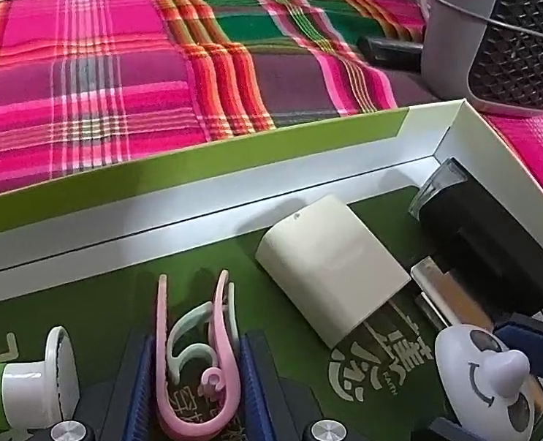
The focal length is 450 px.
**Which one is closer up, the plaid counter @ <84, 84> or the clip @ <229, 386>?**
The clip

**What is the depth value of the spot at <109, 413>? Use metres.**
0.078m

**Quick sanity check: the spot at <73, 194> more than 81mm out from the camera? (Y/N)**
Y

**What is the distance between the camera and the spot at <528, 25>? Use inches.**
7.4in

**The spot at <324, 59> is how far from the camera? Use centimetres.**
22.6cm

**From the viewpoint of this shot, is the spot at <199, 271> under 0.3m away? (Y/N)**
Y

